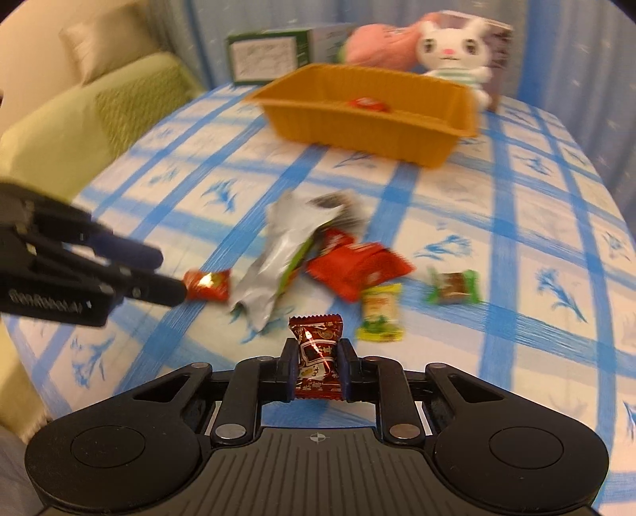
Query: Which one is more distant from the lens: the spot at pixel (227, 328) or the orange tray at (369, 131)?
Result: orange tray at (369, 131)
Query: From the viewpoint of this shot, is the yellow pack at (381, 313) under 300mm away? Reply YES or NO.
Result: YES
Query: Depth-wise, the spot at pixel (253, 245) or the white bunny plush at (453, 52): which comes first?
Result: spot at pixel (253, 245)
Query: how far away is the small red snack at (209, 284) from the camera in this shot
I need it in mm. No need to be exact. Digits only.
Result: 215
Query: Find the depth of the red pack at (353, 266). I need it in mm. No need to be exact. Digits only.
Result: 201
Query: distance camera the dark red candy at (317, 353)
I need it in mm. No need to be exact. Digits only.
Result: 135
